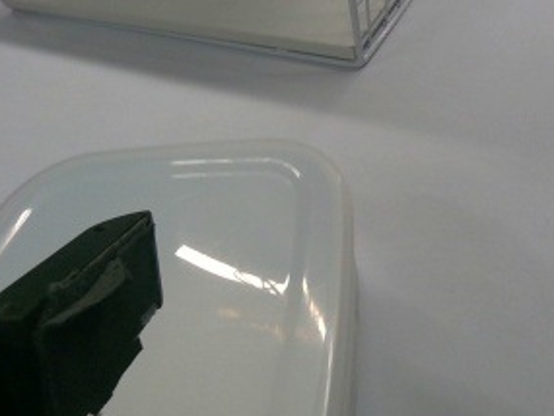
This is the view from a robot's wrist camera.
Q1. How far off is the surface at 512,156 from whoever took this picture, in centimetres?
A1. 19.4 cm

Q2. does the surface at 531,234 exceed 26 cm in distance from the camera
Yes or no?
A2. no

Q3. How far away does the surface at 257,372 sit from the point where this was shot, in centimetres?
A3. 16.8 cm

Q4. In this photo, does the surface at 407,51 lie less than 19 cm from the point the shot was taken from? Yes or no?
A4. no

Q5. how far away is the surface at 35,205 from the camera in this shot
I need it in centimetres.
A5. 26.2 cm

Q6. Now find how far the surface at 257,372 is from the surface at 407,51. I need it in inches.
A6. 8.2 in

